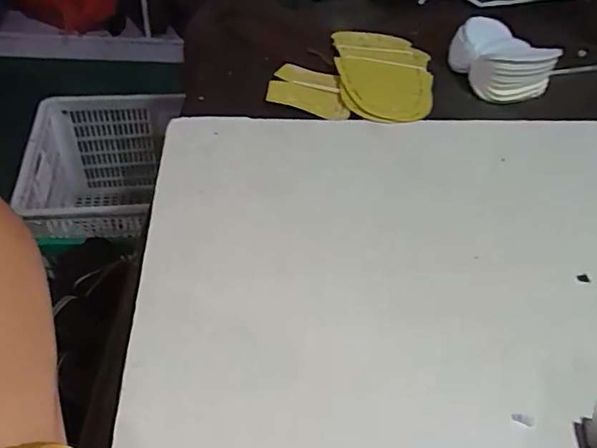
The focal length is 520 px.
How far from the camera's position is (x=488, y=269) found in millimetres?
368

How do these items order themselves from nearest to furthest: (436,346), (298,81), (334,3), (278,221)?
(436,346) → (278,221) → (298,81) → (334,3)

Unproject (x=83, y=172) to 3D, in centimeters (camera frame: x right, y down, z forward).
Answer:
(-60.2, -14.5, 145.0)

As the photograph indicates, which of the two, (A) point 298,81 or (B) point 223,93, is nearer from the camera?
(A) point 298,81

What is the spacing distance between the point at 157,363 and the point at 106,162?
4.151ft

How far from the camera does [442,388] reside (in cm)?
30.1

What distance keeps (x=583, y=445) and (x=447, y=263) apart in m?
0.134

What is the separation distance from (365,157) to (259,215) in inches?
4.26

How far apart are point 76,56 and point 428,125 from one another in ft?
6.425

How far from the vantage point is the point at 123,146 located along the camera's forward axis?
1.434 meters

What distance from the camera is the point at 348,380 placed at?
11.97 inches

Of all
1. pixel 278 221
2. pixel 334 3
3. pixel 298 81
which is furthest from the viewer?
pixel 334 3

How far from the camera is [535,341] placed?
33.1cm

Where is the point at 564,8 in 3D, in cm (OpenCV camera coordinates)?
(40.2, -32.5, 78.4)

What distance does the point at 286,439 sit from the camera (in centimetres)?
28.0

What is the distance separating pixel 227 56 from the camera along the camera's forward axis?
0.678 metres

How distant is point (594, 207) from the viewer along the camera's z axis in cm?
45.5

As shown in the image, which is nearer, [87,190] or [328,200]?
[328,200]

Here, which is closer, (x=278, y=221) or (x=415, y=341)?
(x=415, y=341)

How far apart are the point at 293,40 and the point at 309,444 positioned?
0.473 meters

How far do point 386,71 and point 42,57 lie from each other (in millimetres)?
1905

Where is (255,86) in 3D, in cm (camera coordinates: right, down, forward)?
(-5.8, -18.2, 68.9)

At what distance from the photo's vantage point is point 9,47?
2.001 metres
